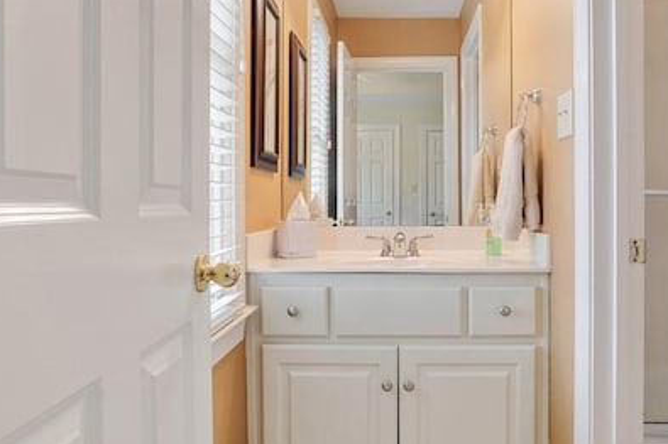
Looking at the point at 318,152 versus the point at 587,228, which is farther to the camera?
the point at 318,152

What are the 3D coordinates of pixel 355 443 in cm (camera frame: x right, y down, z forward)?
(7, 70, 212)

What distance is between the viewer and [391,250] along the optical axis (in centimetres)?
275

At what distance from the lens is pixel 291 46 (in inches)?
104

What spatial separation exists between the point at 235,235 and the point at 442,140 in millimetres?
1169

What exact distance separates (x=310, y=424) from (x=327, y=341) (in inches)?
10.4

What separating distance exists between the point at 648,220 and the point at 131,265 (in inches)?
83.0

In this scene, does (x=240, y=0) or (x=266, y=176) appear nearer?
(x=240, y=0)

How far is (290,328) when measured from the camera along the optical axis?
215 cm

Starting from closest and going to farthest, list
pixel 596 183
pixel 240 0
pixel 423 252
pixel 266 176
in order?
pixel 596 183
pixel 240 0
pixel 266 176
pixel 423 252

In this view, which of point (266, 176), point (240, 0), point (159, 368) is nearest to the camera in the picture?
point (159, 368)

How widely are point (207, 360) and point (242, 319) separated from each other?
3.02 ft

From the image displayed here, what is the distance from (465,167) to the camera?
9.20ft

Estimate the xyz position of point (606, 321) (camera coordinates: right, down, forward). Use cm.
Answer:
(65, 24, 156)

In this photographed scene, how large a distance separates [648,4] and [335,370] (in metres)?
1.68

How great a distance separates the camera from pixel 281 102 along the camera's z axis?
2502mm

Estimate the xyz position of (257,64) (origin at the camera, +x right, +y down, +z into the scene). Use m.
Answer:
(-0.23, -0.48, 2.13)

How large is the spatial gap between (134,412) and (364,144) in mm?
2199

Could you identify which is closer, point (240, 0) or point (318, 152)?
point (240, 0)

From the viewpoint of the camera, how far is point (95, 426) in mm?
681

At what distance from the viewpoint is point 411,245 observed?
274cm

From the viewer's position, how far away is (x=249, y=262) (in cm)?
216

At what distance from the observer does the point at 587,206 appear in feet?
5.19
